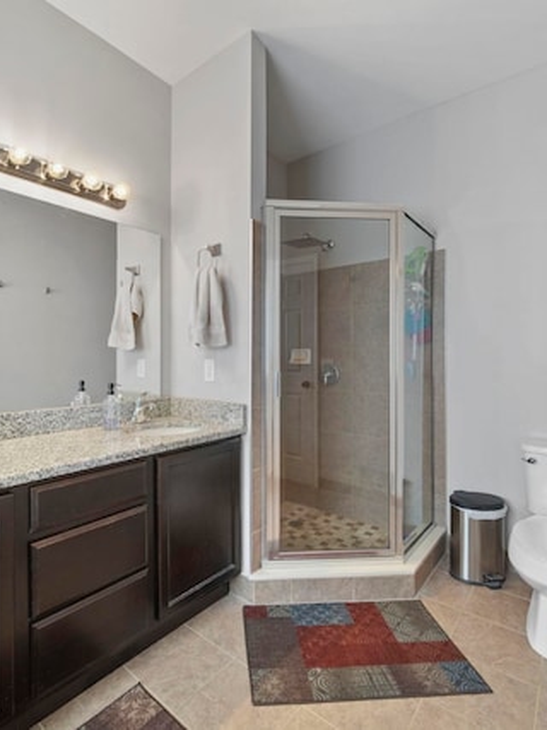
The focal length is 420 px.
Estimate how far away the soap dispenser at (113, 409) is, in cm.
206.4
